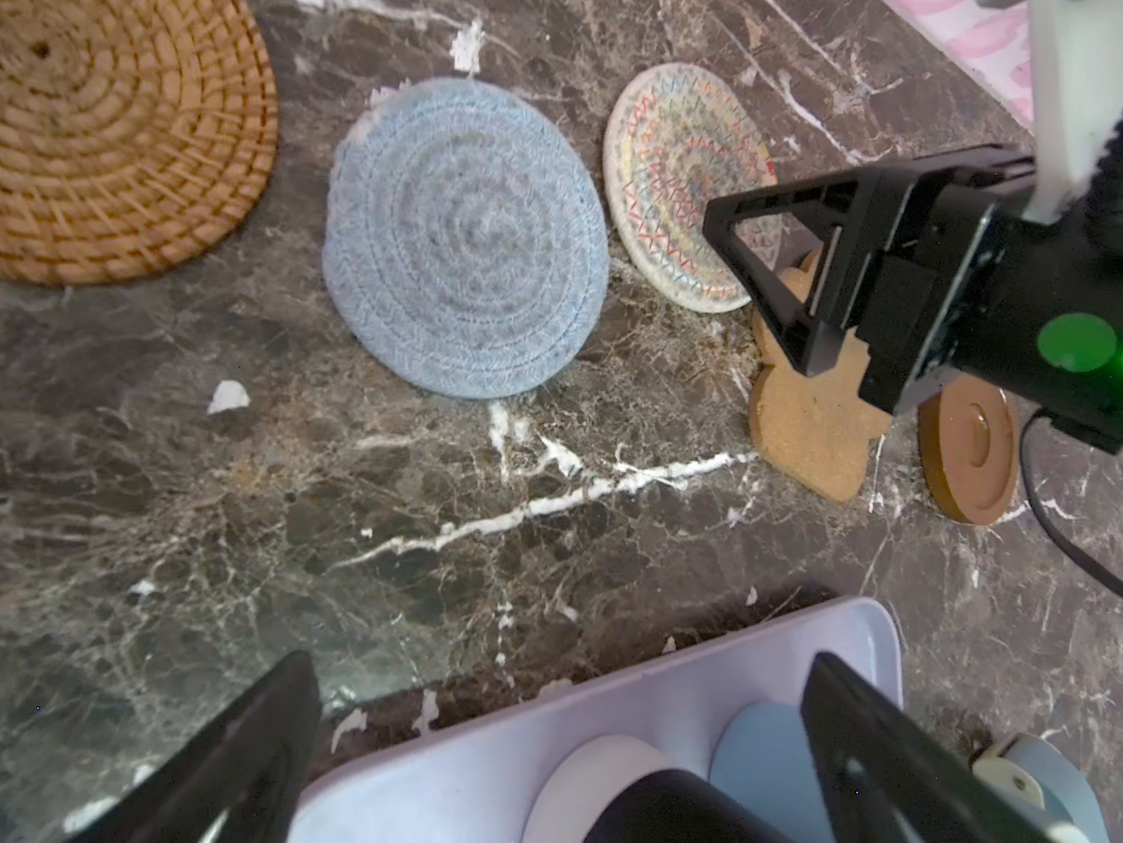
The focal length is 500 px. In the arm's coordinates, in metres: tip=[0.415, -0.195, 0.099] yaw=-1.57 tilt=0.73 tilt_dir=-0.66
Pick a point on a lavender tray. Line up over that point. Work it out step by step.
Lavender tray: pixel (478, 752)
Going straight down, the gripper lands at: (425, 577)
Gap right in the image ~ 0.018 m
Gap up in the image ~ -0.057 m
Image right, in the arm's axes = (cos(yaw), sin(yaw)) = (cos(-1.57), sin(-1.57)) = (0.001, -1.000)
Image up, in the arm's axes = (-sin(yaw), cos(yaw)) = (1.000, 0.001)
Move = gap right * image right + gap up * image up = 0.018 * (0.001, -1.000) + (-0.057) * (1.000, 0.001) = (-0.057, -0.018) m
New position = tip + move = (0.415, -0.195) + (-0.057, -0.018) = (0.358, -0.213) m
Length of the move = sqrt((-0.057)**2 + (-0.018)**2) = 0.060 m
Already lined up (within 0.02 m)? 0.060 >= 0.02, so no
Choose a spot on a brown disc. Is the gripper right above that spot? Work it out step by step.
Brown disc: pixel (969, 450)
Going straight down, the gripper lands at: (425, 577)
Gap right in the image ~ 0.353 m
Gap up in the image ~ 0.036 m
Image right, in the arm's axes = (cos(yaw), sin(yaw)) = (cos(-1.57), sin(-1.57)) = (0.001, -1.000)
Image up, in the arm's axes = (-sin(yaw), cos(yaw)) = (1.000, 0.001)
Move = gap right * image right + gap up * image up = 0.353 * (0.001, -1.000) + 0.036 * (1.000, 0.001) = (0.036, -0.353) m
New position = tip + move = (0.415, -0.195) + (0.036, -0.353) = (0.451, -0.548) m
Length of the move = sqrt(0.036**2 + (-0.353)**2) = 0.355 m
Lined up (within 0.02 m)? 0.355 >= 0.02, so no
